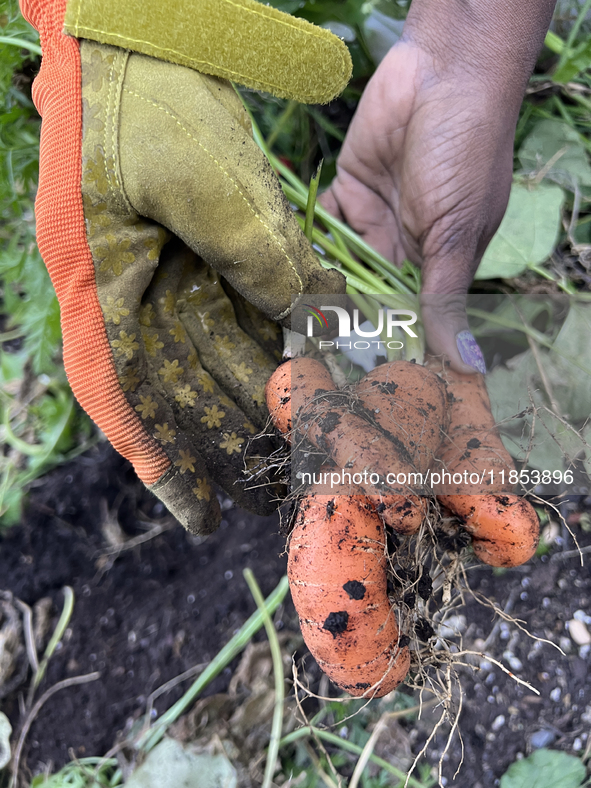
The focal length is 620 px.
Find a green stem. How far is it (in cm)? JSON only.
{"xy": [214, 667], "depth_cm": 30.1}
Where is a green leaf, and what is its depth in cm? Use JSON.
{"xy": [524, 232], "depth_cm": 31.2}
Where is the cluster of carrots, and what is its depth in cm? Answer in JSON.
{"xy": [362, 513], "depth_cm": 21.9}
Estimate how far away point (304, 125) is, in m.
0.347
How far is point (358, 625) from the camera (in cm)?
21.5
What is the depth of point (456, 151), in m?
0.258
